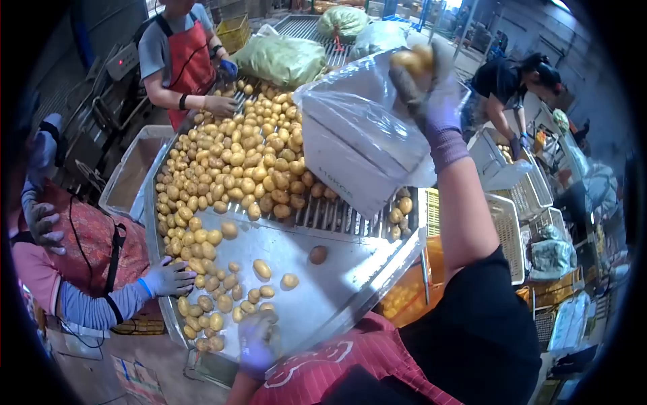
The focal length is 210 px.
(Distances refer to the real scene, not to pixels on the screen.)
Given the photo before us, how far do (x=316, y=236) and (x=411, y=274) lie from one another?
784 mm

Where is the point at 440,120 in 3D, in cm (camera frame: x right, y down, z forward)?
(14.3, -9.4, 21.4)

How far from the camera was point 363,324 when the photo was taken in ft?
1.473

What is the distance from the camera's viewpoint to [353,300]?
1.534ft

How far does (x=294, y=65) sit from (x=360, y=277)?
817mm

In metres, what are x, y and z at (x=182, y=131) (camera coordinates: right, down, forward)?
(-0.653, -0.306, 0.767)

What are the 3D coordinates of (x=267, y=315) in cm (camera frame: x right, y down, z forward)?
(-11.7, 24.5, 37.2)

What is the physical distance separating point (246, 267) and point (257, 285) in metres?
0.058

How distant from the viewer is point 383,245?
0.582 m

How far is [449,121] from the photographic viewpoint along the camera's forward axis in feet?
0.696

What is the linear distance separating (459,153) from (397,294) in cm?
96.8

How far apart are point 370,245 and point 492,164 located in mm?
905

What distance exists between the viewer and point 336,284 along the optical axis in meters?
0.532

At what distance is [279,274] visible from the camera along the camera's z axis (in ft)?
1.771

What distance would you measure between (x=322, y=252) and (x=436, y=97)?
44.2 cm

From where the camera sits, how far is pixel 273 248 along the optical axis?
22.30 inches

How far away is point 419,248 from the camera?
54.0cm

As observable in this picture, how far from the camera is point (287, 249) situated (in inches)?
22.26
